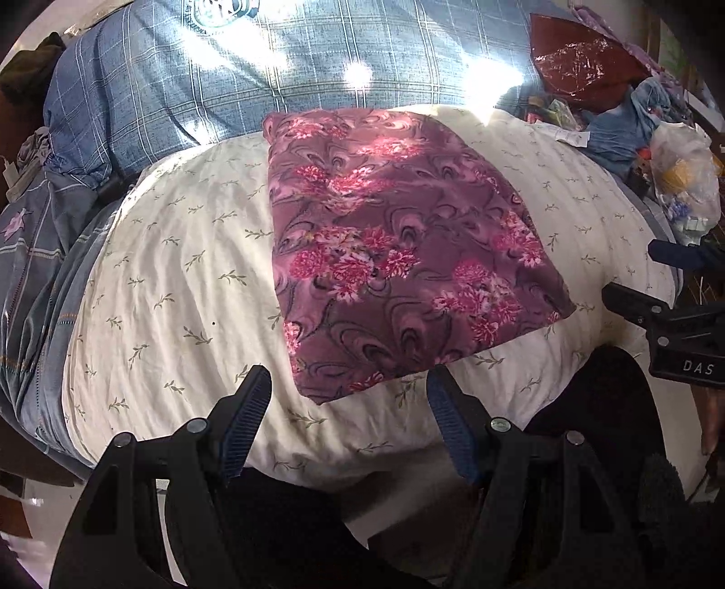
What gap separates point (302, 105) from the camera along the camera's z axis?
429 mm

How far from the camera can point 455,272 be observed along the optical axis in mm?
170

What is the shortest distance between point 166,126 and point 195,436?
573 millimetres

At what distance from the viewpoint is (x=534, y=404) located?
0.633 feet

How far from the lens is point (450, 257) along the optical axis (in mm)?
173

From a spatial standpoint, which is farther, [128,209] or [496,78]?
[496,78]

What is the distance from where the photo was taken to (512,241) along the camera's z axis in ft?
0.588

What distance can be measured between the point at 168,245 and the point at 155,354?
11.7cm

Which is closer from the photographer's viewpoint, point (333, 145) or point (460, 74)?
point (333, 145)

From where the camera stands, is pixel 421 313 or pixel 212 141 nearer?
pixel 421 313

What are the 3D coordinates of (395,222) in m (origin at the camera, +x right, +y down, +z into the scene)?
(0.031, -0.051, 0.183)

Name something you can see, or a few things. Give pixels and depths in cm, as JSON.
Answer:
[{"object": "blue plaid pillow", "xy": [271, 81], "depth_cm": 38.7}, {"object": "purple floral garment", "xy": [394, 253], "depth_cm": 17.3}, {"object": "cream leaf-print pillow", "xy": [181, 290], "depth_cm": 20.9}]

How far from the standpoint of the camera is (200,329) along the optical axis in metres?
0.193

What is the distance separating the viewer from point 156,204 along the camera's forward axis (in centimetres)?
28.5

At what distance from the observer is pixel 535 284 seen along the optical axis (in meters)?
0.167

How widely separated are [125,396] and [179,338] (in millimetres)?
75

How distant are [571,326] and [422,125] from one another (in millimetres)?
251

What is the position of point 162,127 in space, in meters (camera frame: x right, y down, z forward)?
(-0.360, -0.330, 0.374)
